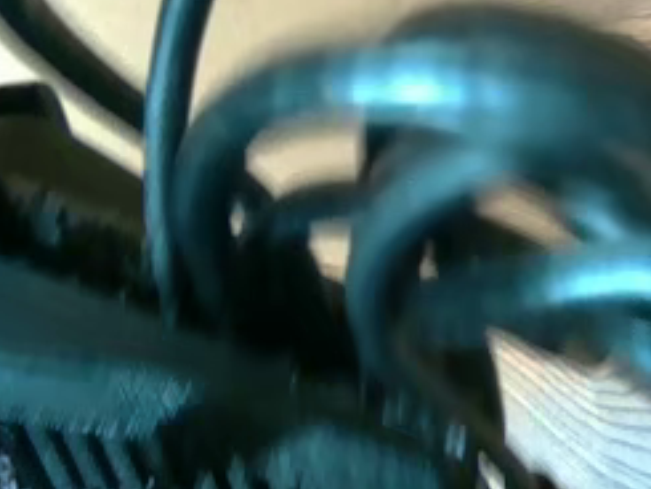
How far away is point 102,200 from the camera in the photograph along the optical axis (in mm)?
112

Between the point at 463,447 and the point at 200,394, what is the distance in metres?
0.027

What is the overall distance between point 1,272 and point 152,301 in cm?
2.0

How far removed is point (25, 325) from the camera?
91mm

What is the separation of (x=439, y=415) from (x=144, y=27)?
32.84 inches

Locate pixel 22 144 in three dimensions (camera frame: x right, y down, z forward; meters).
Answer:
(-0.043, -0.014, 0.121)

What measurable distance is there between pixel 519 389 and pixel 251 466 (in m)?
0.509

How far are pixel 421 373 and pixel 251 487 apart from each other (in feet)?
0.074

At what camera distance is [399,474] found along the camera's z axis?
8.7 centimetres

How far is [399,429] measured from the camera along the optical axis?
3.45 inches

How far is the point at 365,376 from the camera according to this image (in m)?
0.095

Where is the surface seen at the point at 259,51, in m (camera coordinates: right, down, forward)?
(-0.069, -0.201, 0.896)

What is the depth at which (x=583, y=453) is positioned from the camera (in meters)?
0.487

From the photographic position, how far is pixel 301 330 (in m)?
0.104

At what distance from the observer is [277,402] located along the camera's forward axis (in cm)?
8.7

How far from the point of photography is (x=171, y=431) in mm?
91

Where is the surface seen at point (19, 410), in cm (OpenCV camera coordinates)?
(-3.2, 1.8, 9.2)
